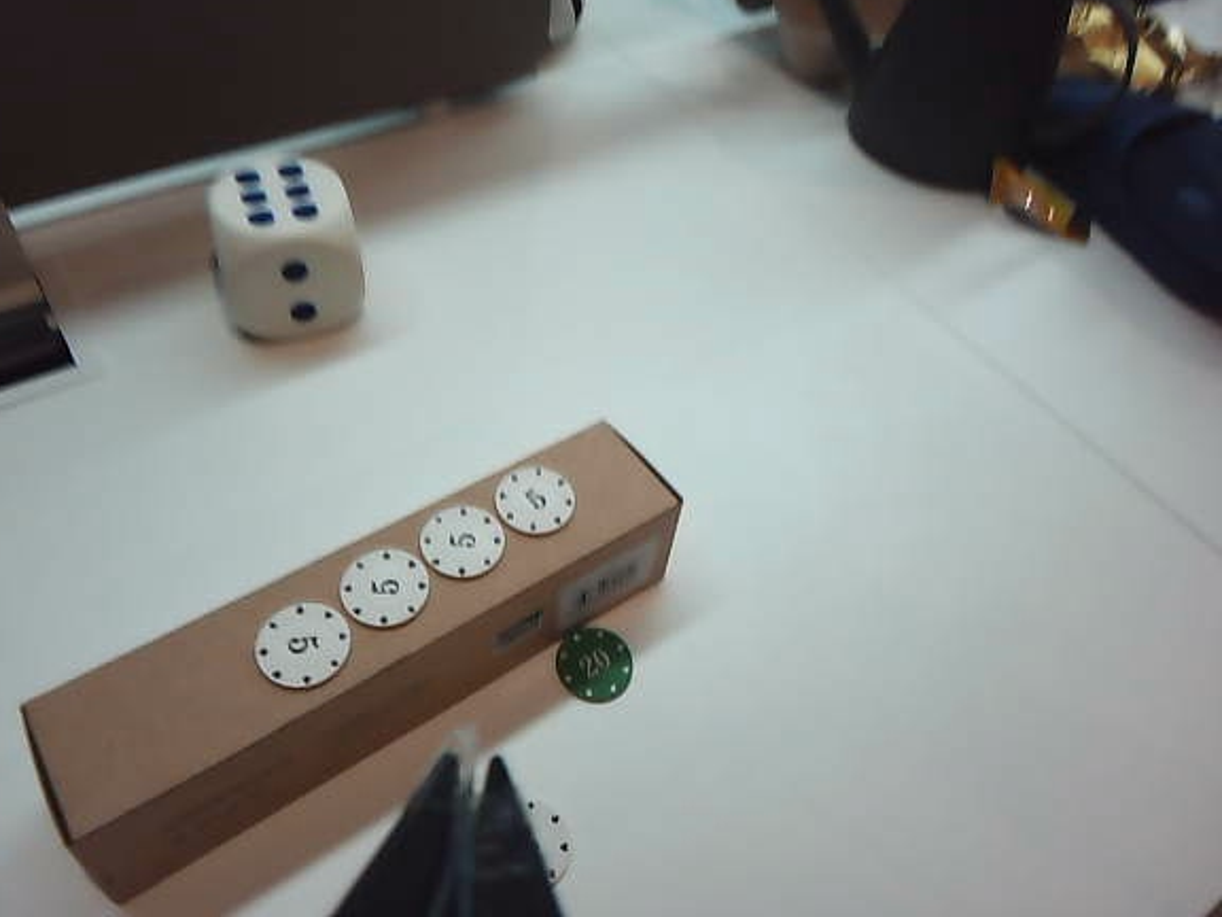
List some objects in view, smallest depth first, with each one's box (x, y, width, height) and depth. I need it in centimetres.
1. cardboard box: [21, 425, 660, 477], 37.0 cm
2. white poker chip: [255, 601, 97, 89], 40.3 cm
3. white poker chip: [339, 548, 90, 80], 42.4 cm
4. white poker chip: [420, 505, 85, 74], 44.2 cm
5. white poker chip: [496, 465, 81, 70], 46.0 cm
6. green poker chip: [556, 626, 76, 77], 48.2 cm
7. white dice: [208, 157, 157, 183], 56.3 cm
8. dark blue pouch: [1031, 79, 191, 237], 71.8 cm
9. gold foil wrapper: [1063, 0, 159, 96], 84.5 cm

